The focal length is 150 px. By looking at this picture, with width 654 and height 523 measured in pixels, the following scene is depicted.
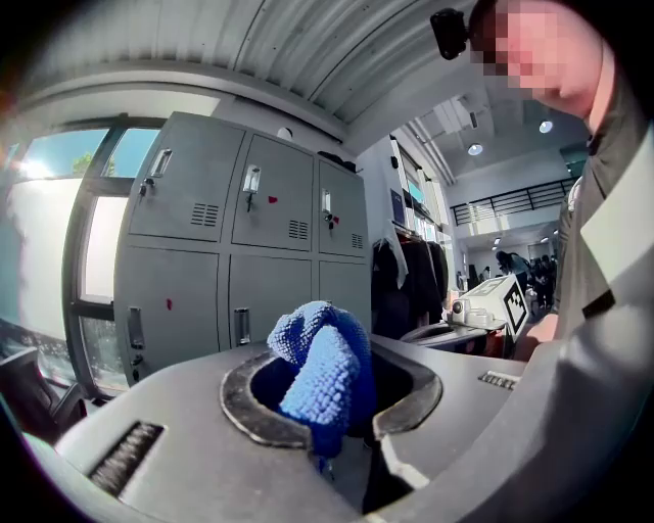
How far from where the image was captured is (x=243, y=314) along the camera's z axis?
383 mm

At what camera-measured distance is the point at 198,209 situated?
1.115ft

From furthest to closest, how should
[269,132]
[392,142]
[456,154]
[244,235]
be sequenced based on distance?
[456,154]
[392,142]
[269,132]
[244,235]

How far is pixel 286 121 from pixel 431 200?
4963 millimetres

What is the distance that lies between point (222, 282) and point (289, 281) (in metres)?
0.200

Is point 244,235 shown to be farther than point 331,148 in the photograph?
No

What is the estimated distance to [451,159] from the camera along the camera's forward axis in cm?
387.2

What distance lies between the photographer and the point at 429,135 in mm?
3087

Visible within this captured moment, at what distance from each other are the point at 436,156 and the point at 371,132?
4407 mm

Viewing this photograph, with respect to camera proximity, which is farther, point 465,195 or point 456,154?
point 465,195

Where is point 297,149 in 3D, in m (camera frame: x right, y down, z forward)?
(-0.122, -0.457, 0.554)

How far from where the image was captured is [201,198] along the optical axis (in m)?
0.346

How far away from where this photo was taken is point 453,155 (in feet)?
12.069

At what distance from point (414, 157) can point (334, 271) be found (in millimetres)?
5125

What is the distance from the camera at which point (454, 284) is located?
13.483 ft

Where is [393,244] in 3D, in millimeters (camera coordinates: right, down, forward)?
(535, -122, 1178)

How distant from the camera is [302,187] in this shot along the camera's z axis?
1.810 ft

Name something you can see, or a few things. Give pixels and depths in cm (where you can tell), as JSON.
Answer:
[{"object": "cloth", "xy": [318, 358]}, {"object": "lockers", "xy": [245, 254], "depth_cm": 41.2}]
